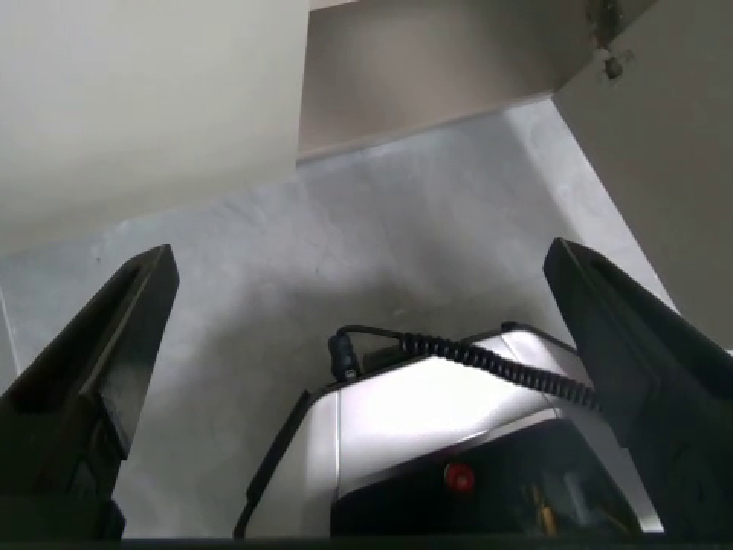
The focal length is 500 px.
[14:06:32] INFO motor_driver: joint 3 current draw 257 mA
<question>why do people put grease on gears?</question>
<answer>it cuts down friction and wear so the gears run smoothly and last longer.</answer>
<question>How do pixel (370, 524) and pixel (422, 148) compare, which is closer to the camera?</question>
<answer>Pixel (370, 524).</answer>
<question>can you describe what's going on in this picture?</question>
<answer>two dark gripper jaws reach in from the left and right over a grey floor. between them at the bottom is a silver and black machine with a coiled black cord and a small red spot on its dark panel. at the top there's an open cabinet with its door swung out to the right.</answer>
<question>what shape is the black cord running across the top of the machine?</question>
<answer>coiled, like a spring</answer>
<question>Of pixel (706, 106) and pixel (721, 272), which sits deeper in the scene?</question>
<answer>Pixel (721, 272).</answer>
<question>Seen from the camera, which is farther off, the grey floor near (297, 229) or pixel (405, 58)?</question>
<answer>The grey floor near (297, 229).</answer>
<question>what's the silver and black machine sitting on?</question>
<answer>the grey floor</answer>
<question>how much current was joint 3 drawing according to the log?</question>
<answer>257 mA</answer>
